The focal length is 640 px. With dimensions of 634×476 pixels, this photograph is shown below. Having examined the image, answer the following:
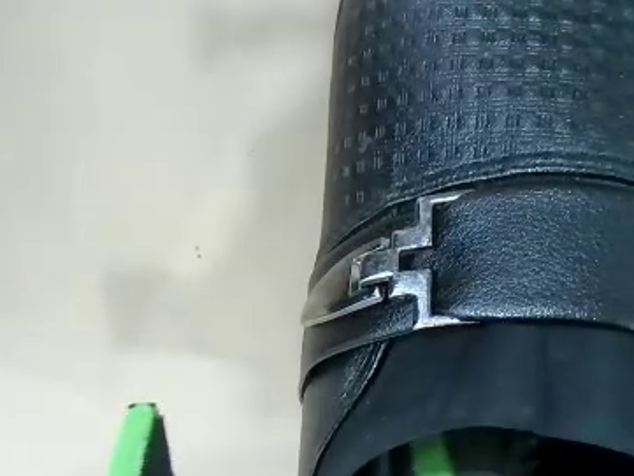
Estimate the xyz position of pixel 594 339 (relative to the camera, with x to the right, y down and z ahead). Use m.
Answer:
(0.044, 0.015, 0.093)

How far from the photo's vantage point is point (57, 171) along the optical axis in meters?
0.182

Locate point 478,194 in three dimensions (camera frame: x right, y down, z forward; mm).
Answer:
(27, -7, 103)

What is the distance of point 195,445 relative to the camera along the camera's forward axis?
207 millimetres

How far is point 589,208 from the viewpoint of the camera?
0.324 ft

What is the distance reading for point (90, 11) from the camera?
0.545 ft

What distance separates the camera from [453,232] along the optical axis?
0.102 meters

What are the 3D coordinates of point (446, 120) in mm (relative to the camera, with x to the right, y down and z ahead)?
(23, -21, 109)

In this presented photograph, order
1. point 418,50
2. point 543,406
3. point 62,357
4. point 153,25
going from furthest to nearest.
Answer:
point 62,357 → point 153,25 → point 418,50 → point 543,406

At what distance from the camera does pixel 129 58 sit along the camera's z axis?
169 mm

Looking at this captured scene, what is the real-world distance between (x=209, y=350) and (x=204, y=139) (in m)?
0.066

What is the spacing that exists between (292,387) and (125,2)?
0.413 ft

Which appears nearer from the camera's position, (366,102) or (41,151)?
(366,102)

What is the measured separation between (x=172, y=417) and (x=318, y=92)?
11.7 centimetres

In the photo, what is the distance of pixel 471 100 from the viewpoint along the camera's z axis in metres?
0.108

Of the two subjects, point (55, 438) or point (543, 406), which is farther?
point (55, 438)

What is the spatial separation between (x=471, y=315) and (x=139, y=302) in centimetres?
12.5

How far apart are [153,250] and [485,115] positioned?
4.51 inches

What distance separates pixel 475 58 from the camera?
10.9 cm

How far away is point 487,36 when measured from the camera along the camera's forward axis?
10.9 cm

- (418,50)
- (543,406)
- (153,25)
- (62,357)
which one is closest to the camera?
(543,406)

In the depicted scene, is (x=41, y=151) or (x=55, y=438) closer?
(x=41, y=151)

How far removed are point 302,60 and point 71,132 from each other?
0.235 feet
